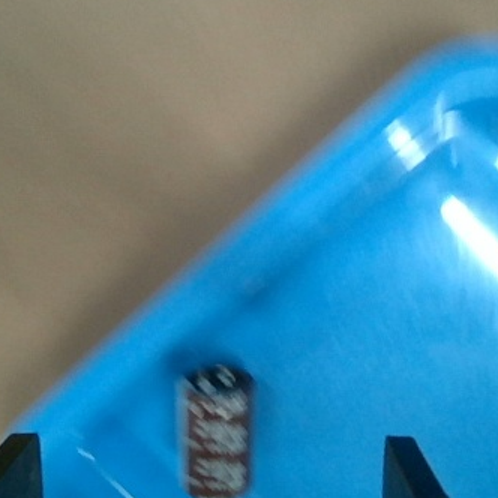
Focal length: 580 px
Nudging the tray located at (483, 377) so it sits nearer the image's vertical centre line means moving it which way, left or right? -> Left.
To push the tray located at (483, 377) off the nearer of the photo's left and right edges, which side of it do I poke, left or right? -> Left.
